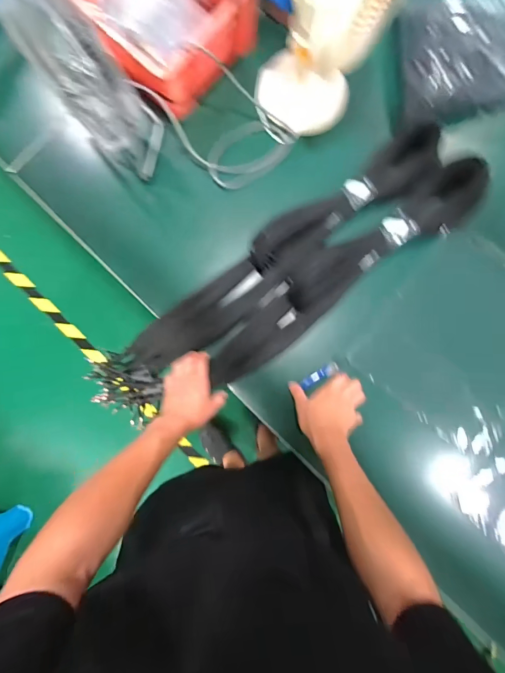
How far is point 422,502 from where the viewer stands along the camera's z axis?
31.86 inches

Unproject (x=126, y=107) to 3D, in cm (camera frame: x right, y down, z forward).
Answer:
(-23.3, -42.4, 67.1)

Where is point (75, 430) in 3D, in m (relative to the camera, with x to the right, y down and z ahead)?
(-0.949, 0.503, 1.938)

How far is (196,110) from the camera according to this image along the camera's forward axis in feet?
2.475

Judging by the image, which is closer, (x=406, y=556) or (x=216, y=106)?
(x=406, y=556)

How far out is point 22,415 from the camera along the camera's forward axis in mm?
1903

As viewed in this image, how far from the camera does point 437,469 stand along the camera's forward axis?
792 millimetres

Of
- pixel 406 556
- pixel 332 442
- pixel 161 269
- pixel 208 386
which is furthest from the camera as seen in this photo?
pixel 161 269

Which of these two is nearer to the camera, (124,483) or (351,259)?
(124,483)

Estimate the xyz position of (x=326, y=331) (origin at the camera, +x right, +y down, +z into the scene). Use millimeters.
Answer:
(148, -10, 718)

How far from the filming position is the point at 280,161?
75.9 centimetres

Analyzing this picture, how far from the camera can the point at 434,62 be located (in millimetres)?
684

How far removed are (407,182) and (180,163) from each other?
46.1cm

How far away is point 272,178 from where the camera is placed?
30.52 inches

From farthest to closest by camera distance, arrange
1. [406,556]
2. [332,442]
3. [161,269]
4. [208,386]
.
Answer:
[161,269] > [208,386] > [332,442] > [406,556]

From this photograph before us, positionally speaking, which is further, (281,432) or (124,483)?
(281,432)

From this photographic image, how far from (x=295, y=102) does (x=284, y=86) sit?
37 mm

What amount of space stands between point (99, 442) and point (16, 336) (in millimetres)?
750

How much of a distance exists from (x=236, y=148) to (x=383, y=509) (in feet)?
2.323

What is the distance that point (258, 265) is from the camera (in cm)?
69.9

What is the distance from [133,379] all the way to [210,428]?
664mm

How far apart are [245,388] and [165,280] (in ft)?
1.117

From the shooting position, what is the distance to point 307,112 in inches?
29.51
